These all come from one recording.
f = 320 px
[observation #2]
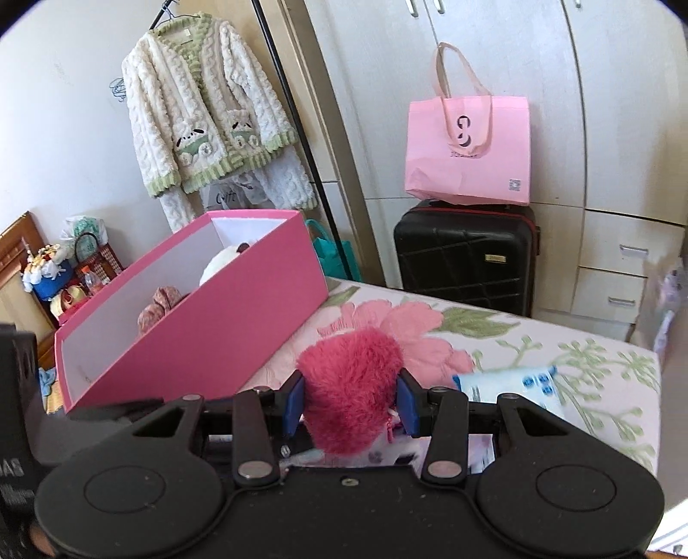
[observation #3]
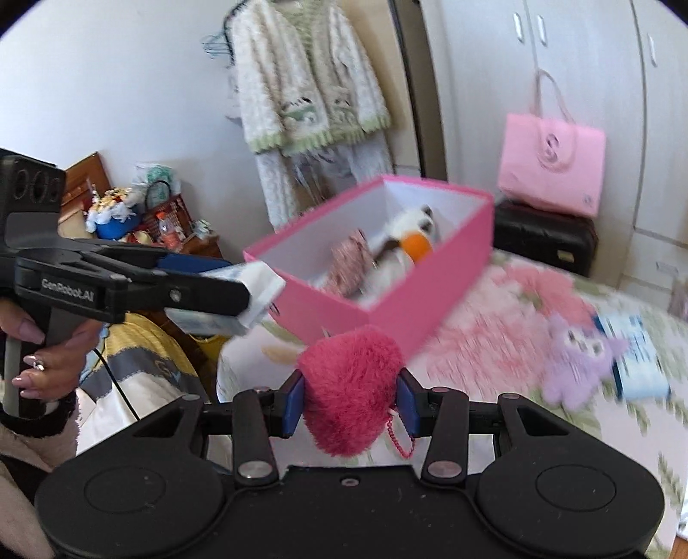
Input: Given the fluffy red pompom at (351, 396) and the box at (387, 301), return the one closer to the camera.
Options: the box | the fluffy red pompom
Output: the fluffy red pompom
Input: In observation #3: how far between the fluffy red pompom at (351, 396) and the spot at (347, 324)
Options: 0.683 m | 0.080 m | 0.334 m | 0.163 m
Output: 0.163 m
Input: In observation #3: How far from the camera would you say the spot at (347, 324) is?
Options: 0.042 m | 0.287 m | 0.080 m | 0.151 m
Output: 0.287 m
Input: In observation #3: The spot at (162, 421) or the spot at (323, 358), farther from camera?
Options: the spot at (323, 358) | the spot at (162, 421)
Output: the spot at (323, 358)
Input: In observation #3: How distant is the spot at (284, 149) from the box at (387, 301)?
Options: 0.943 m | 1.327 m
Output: 0.943 m
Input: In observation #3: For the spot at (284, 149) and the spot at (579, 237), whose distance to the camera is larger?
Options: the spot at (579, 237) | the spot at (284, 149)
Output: the spot at (284, 149)
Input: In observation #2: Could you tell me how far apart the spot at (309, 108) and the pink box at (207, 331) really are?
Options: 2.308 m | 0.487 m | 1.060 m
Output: 1.060 m
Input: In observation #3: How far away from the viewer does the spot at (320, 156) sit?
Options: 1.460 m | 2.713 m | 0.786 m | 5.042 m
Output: 1.460 m
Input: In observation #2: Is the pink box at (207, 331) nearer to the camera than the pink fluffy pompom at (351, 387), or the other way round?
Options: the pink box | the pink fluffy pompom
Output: the pink fluffy pompom
